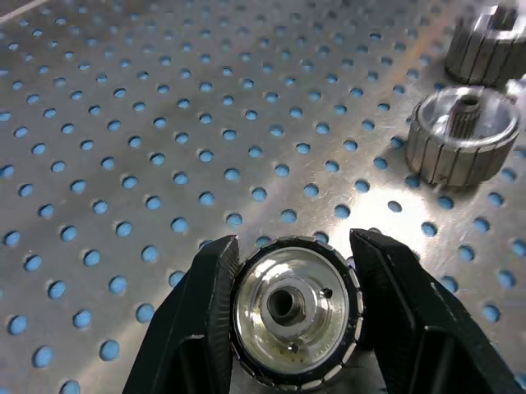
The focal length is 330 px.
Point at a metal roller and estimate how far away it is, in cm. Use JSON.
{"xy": [464, 127], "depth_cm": 12.7}
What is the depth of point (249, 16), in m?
0.207
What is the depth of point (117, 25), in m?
0.209
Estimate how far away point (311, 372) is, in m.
0.077
